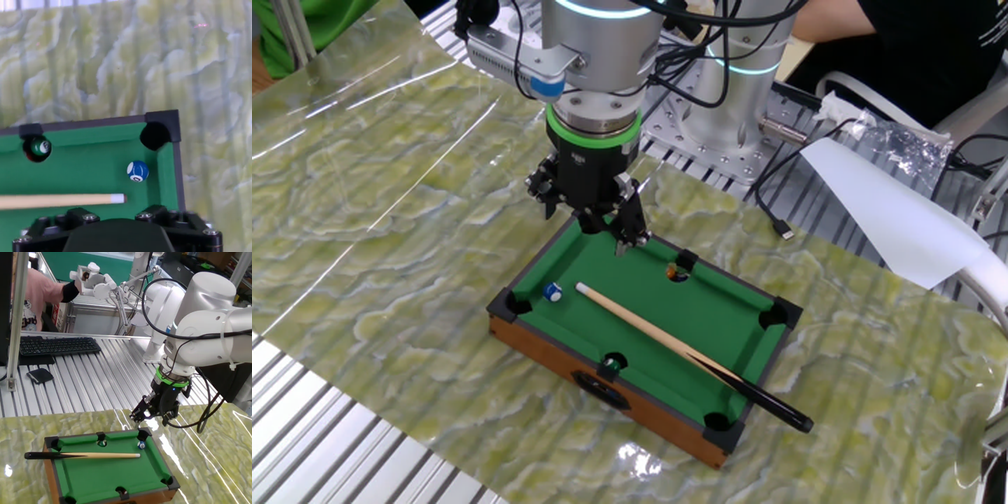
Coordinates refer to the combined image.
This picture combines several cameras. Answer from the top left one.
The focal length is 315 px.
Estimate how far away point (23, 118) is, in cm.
44.4
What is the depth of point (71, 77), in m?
0.45
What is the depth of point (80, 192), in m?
0.39
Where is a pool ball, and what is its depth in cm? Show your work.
Position in the image: (137, 171)
Edges: (127, 171), (148, 171)
Span in pixels = 148 − 127 = 21 px
Physical span ≈ 2.6 cm
Depth = focal length × physical span ÷ span in pixels = 315 × 2.6 ÷ 21 = 39.0 cm
